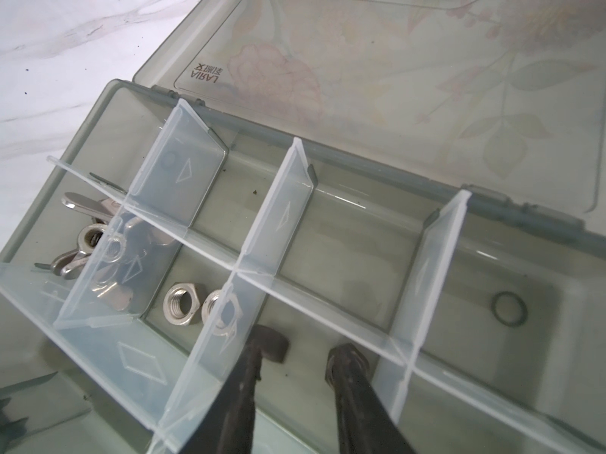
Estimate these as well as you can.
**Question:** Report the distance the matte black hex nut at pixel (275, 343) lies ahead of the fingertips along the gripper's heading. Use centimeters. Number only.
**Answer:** 3.5

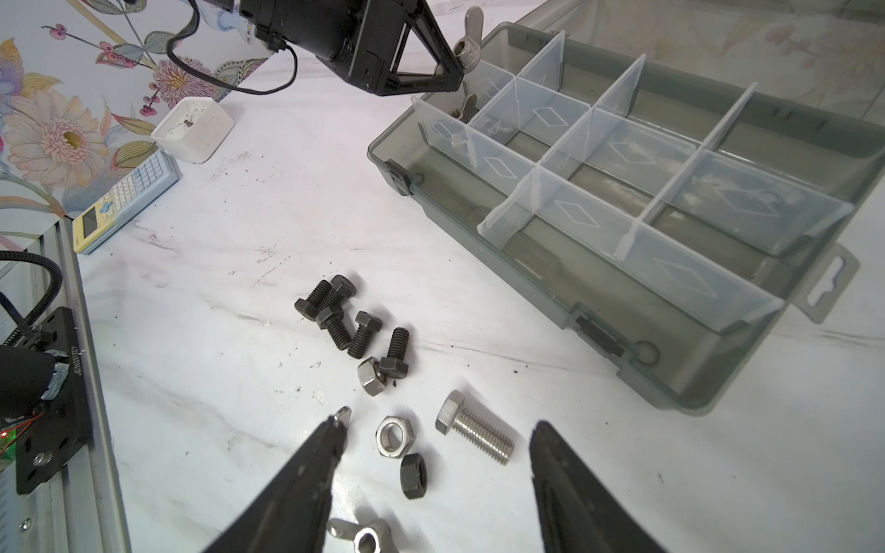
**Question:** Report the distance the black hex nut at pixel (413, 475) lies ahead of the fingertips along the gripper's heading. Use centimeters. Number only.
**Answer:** 5.5

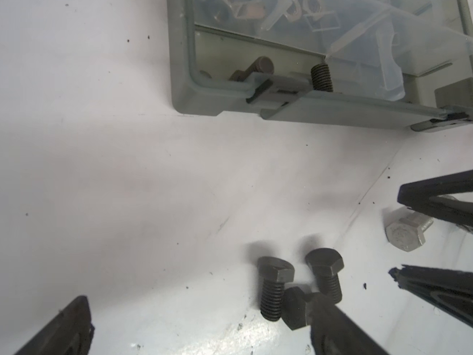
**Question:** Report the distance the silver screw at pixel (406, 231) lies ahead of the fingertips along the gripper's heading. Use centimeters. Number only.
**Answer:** 9.9

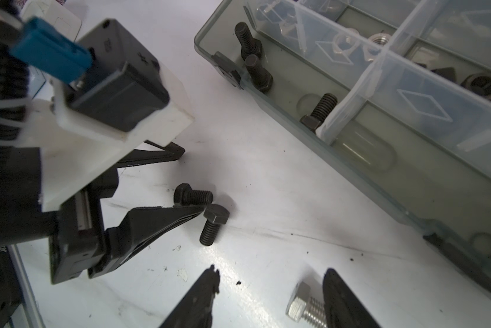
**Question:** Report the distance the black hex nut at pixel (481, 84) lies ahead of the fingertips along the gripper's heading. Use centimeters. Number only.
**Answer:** 8.7

